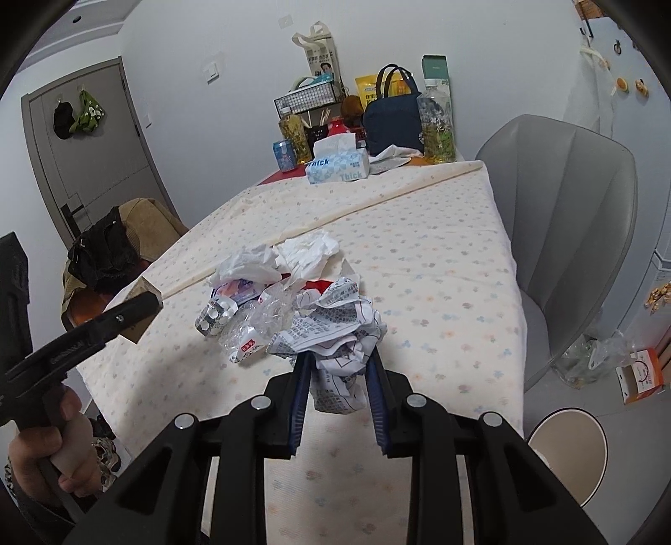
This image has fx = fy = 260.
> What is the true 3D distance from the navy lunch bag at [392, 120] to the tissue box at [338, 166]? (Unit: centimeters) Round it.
27
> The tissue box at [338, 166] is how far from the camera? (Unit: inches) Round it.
21
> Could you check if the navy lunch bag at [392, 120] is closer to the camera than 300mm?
Nope
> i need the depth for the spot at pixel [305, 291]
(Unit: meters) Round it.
0.26
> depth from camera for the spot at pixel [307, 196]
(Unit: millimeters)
508
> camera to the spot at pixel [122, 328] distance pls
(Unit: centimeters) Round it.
14
